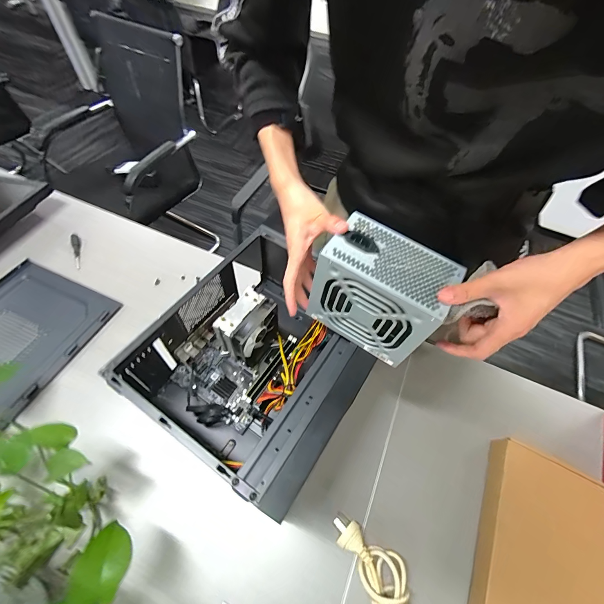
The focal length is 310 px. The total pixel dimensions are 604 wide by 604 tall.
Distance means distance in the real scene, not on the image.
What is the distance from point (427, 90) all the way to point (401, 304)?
0.656 feet

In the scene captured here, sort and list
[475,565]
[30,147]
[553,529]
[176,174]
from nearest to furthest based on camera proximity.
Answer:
[475,565], [553,529], [176,174], [30,147]

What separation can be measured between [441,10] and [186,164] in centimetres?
142.3

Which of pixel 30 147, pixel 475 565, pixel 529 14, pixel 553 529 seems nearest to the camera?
pixel 529 14

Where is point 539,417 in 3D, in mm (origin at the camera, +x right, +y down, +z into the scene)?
(486, 237, 632)

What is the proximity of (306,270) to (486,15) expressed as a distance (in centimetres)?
32.4

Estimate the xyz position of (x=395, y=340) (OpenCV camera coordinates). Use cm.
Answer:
(11.8, 4.9, 38.8)

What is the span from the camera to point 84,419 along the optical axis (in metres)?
0.563

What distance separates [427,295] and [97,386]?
2.023ft

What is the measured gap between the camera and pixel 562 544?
1.613 ft

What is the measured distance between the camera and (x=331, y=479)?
50.0cm

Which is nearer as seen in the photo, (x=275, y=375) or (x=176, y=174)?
(x=275, y=375)

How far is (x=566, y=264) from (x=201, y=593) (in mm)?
611

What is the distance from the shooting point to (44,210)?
0.789 metres

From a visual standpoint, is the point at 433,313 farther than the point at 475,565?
No

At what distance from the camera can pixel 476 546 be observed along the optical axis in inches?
18.18

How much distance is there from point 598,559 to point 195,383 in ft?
2.193

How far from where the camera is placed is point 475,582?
43.4cm

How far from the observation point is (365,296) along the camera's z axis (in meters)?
0.362

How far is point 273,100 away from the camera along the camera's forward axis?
1.306ft

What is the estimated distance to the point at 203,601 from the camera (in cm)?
43.1

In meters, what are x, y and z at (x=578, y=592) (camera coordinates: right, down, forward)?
(0.396, 0.416, 0.442)

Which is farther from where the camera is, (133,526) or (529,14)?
(133,526)
